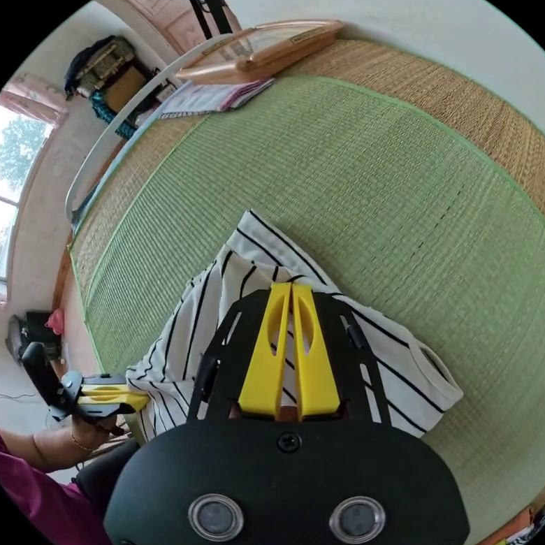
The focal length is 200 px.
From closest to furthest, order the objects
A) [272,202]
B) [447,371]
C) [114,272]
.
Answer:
1. [447,371]
2. [272,202]
3. [114,272]

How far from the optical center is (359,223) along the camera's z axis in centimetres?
24.4

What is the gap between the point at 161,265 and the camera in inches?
13.72

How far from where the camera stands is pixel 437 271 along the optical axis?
0.20m

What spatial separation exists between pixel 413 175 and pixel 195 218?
36.4 centimetres

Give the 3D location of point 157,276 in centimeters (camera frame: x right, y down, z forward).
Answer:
(-22.1, 0.3, 34.5)

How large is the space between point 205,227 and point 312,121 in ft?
0.89

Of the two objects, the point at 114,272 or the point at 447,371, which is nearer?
the point at 447,371

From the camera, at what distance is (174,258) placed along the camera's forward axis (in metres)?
0.34

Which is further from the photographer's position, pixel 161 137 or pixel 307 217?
pixel 161 137

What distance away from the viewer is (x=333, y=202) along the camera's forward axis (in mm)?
261

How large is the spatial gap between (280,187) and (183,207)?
198 millimetres

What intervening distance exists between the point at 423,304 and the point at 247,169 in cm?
34.5

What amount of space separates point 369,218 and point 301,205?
3.84 inches

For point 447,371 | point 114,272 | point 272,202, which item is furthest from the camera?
point 114,272

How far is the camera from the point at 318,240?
25.7 cm

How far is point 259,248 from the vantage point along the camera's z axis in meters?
0.25

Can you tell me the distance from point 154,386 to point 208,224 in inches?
11.22

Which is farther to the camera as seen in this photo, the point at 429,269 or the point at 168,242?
the point at 168,242

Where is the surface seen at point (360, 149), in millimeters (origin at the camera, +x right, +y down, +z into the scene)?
(133, -199, 260)

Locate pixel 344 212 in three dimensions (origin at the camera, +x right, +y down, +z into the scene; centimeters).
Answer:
(9.7, -8.5, 25.4)

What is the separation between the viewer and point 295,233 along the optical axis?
0.882 feet

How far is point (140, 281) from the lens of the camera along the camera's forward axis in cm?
36.4
